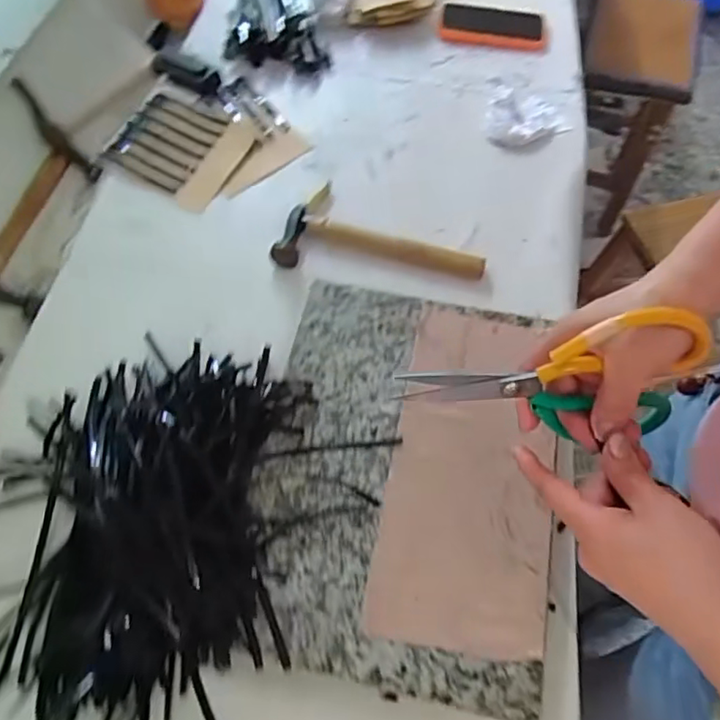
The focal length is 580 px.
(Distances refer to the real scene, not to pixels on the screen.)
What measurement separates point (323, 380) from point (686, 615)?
0.377 metres

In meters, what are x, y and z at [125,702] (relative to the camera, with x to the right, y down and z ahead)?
(-0.187, 0.273, 0.466)

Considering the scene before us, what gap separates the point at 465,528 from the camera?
20.97 inches

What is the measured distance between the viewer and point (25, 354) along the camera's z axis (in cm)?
64.3

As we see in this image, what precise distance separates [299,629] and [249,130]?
63.1cm

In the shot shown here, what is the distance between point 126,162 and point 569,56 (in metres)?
0.679

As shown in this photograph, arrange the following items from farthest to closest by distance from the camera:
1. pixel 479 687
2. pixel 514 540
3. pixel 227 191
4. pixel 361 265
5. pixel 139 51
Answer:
pixel 139 51 > pixel 227 191 > pixel 361 265 > pixel 514 540 > pixel 479 687

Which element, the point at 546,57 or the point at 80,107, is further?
the point at 546,57

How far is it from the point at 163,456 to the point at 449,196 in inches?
19.03

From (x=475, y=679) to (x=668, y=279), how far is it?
336mm

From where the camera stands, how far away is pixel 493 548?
1.711ft

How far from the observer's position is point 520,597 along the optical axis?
0.491m

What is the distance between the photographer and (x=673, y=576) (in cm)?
31.6

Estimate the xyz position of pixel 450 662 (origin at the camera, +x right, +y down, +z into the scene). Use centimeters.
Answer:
(7.3, 24.3, 46.9)

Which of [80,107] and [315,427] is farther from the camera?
[80,107]

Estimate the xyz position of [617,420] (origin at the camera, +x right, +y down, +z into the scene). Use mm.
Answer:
(166, 39, 376)

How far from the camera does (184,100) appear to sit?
2.700 feet

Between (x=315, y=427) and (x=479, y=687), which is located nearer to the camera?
(x=479, y=687)

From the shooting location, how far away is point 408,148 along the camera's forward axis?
786 millimetres

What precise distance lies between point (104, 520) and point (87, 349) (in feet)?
0.796

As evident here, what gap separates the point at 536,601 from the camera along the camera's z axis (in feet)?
1.599

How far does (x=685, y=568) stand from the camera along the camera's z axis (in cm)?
31.6

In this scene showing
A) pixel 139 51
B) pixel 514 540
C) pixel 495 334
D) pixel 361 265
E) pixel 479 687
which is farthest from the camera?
pixel 139 51
